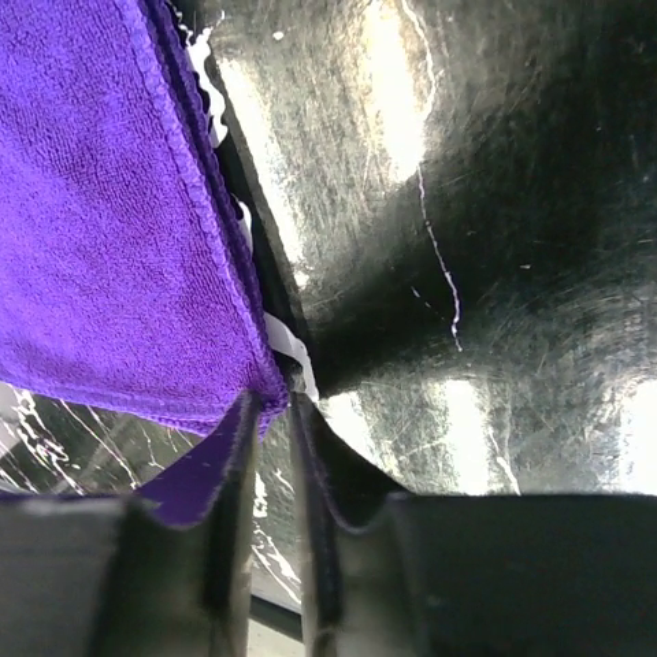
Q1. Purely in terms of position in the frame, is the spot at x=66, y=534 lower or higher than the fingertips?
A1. Lower.

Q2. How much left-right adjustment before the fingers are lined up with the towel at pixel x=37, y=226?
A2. Left 6.9 cm.

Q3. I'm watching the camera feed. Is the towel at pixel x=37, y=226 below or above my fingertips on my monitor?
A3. Above.

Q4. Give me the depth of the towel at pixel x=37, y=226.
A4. 15.6 cm.

